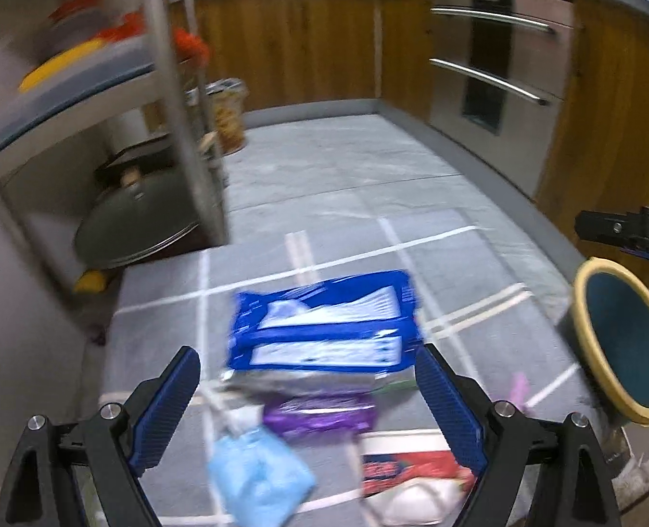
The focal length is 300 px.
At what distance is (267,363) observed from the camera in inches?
8.82

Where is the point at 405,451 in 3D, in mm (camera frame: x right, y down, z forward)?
(61, 134, 177)

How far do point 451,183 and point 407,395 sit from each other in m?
0.889

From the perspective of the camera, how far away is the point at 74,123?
0.765 ft

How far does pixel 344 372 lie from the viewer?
206mm

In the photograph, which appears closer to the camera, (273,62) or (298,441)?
(298,441)

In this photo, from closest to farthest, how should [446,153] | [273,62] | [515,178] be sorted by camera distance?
[515,178] → [446,153] → [273,62]

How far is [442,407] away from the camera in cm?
8.0

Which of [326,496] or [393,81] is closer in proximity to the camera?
[326,496]

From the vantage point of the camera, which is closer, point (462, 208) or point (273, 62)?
point (462, 208)

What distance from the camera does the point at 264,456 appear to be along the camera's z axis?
18.7cm

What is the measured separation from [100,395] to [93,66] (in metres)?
0.375

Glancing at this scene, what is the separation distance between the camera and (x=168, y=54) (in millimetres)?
239

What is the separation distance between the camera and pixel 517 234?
0.752m

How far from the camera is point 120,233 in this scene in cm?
41.6

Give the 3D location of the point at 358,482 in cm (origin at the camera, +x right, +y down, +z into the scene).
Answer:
(2.9, 16.8, 18.2)

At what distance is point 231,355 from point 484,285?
0.290 meters

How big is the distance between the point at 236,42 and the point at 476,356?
1.448 metres

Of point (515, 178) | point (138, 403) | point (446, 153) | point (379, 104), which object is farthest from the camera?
point (379, 104)

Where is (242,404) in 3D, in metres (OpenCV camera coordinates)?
(-0.070, 0.123, 0.230)

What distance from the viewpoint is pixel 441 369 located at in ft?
0.293

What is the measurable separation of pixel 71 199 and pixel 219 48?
0.971 metres

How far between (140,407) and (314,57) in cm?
153.3
